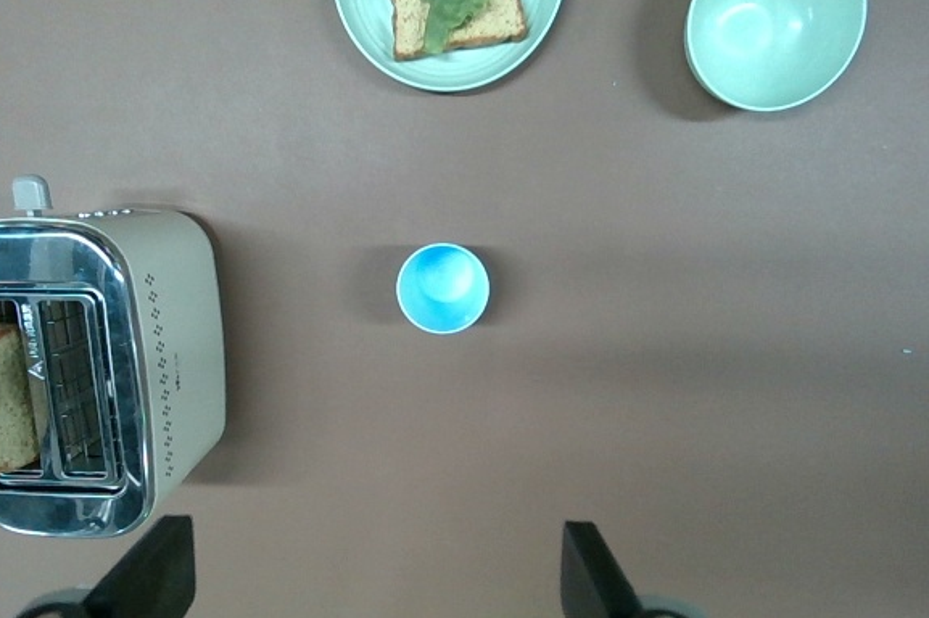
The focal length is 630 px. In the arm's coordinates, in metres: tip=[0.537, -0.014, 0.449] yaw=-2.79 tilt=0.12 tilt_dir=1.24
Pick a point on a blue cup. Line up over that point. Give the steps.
Blue cup: at (443, 280)
Where the gripper would land: (442, 302)
Gap right in the picture: about 0.001 m
Gap up in the picture: about 0.020 m
Picture right, in the arm's axes = (cos(yaw), sin(yaw)) = (cos(-2.79), sin(-2.79)) = (-0.939, -0.344)
Picture up, in the arm's axes = (-sin(yaw), cos(yaw)) = (0.344, -0.939)
Move = gap right * picture right + gap up * picture up = 0.001 * (-0.939, -0.344) + 0.020 * (0.344, -0.939) = (0.006, -0.019) m
Goal = tip + move = (0.537, -0.014) + (0.006, -0.019) = (0.543, -0.033) m
Length of the move = sqrt(0.006^2 + (-0.019)^2) = 0.01992 m
Lined up to begin with (within 0.02 m)? 0.01992 < 0.02, so yes
